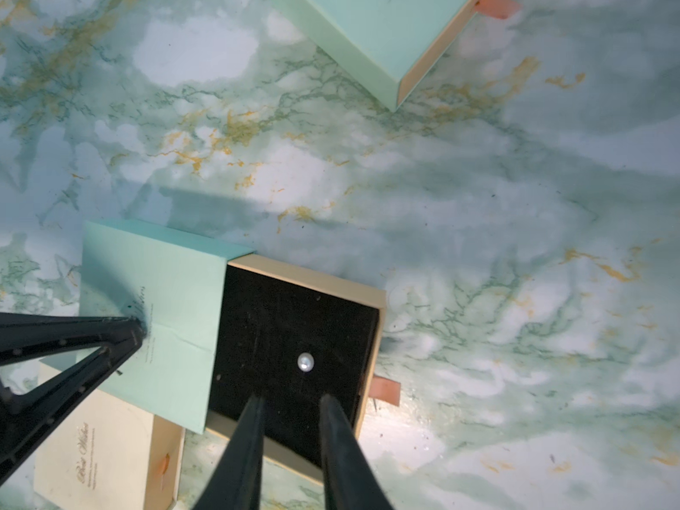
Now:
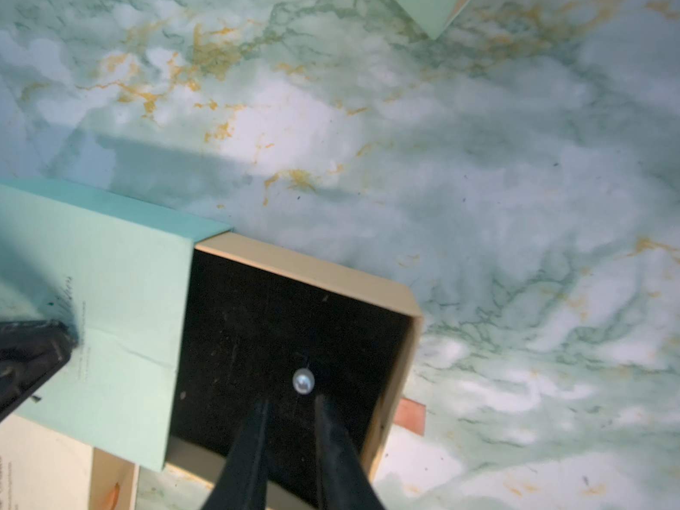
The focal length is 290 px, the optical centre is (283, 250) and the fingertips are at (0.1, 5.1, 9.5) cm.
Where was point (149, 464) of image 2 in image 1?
[194, 427]
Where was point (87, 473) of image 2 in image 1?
[149, 436]
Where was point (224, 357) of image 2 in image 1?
[249, 346]
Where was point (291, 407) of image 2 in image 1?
[298, 384]
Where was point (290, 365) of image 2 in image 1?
[296, 351]
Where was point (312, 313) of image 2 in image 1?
[310, 310]
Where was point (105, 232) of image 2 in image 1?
[168, 255]
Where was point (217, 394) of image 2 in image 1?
[244, 376]
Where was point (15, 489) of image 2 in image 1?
[96, 450]
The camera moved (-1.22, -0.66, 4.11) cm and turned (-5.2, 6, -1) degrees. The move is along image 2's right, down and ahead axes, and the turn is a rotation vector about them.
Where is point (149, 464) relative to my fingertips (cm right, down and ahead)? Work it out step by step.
Match in image 1: (194, 427)
Lens distortion: small
Corrected for the turn = (194, 427) rotated by (5.2, -6, 1) degrees = (162, 397)
Shift in y = 397 - 464 = -67 px
Pixels from centre = 397 - 250 = 147 px
Depth = (focal length * move down - pixels from centre * move ahead) / shift = (290 * (-0.66) - 147 * 4.11) / (-67) = (-191.4 - 604.17) / (-67) = -795.57 / (-67) = 11.9 cm
Right of the camera ≈ -5.6 cm
Down from the camera ≈ 8.2 cm
Offset = (right, down, depth) - fingertips = (-5.6, 8.2, 11.9) - (0.1, 5.1, 9.5) = (-5.7, 3.1, 2.4) cm
If I closed now, would that point be between the fingertips? no
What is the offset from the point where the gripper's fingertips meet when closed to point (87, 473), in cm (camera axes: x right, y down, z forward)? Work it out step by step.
Match in image 1: (149, 436)
Lens distortion: small
Corrected for the turn = (149, 436) rotated by (5.2, -6, 1) degrees = (115, 407)
Shift in y = 407 - 473 = -66 px
Pixels from centre = 407 - 250 = 157 px
Depth = (focal length * move down - pixels from centre * move ahead) / shift = (290 * (-0.66) - 157 * 4.11) / (-66) = (-191.4 - 645.27) / (-66) = -836.67 / (-66) = 12.7 cm
Right of the camera ≈ -8.7 cm
Down from the camera ≈ 9.2 cm
Offset = (right, down, depth) - fingertips = (-8.7, 9.2, 12.7) - (0.1, 5.1, 9.5) = (-8.8, 4.1, 3.2) cm
If I closed now, would that point be between the fingertips? no
